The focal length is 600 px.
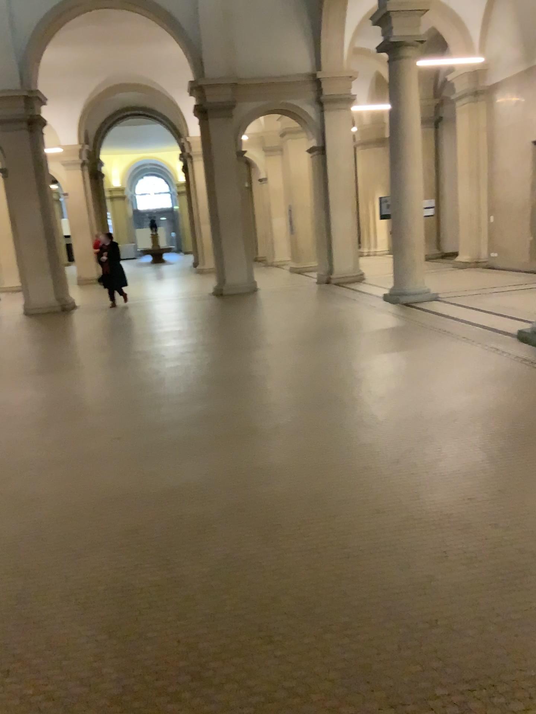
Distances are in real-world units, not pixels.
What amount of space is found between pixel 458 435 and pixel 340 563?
1777 millimetres

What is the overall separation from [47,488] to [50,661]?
170 cm

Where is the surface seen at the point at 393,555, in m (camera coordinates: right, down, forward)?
(0.58, 0.95, 2.74)

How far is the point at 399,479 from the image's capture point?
3529 millimetres

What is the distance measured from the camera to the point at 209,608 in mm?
2467

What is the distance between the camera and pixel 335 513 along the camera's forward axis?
3.19 m

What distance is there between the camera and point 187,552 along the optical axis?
2.91 m

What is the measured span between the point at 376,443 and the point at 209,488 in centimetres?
123

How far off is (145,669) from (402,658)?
3.02 feet

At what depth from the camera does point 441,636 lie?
219cm

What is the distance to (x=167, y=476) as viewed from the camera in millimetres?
3834

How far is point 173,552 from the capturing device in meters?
2.92

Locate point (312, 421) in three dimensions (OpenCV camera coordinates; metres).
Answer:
(0.36, 0.56, 4.64)

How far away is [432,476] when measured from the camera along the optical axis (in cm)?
353

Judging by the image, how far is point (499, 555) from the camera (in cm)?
268

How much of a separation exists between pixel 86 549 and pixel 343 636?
4.72 ft

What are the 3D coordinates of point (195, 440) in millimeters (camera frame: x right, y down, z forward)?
(-529, 679, 4410)
